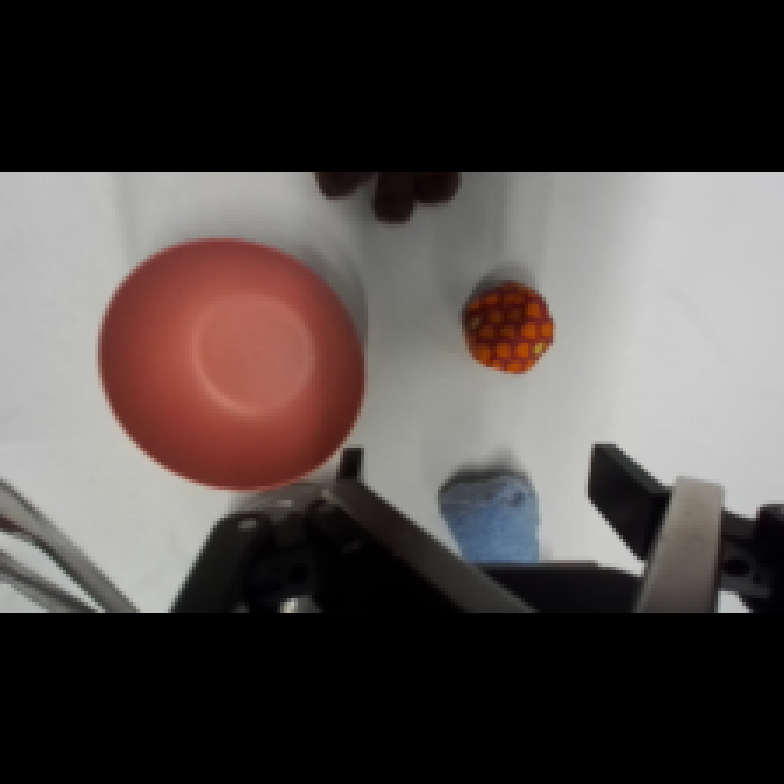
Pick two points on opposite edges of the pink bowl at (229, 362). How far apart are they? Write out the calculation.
Real size ≈ 16.9 cm
Opposite edges: (138, 271), (323, 456)
Apparent size = √((323 − 138)² + (456 − 271)²) = 262 px
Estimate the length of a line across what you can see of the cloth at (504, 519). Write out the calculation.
Real size ≈ 7.4 cm
Opposite edges: (446, 519), (537, 519)
Apparent size = 537 − 446 = 91 px
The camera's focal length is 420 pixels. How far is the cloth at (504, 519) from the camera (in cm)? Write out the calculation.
Distance from the camera = focal length × real size / apparent size = 420 × 7.4 / 91 = 34.2 cm
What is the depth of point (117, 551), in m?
0.39
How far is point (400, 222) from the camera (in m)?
0.30
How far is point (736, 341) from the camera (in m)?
0.35
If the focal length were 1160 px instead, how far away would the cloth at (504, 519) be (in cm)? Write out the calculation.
Distance from the camera = focal length × real size / apparent size = 1160 × 7.4 / 91 = 94.3 cm
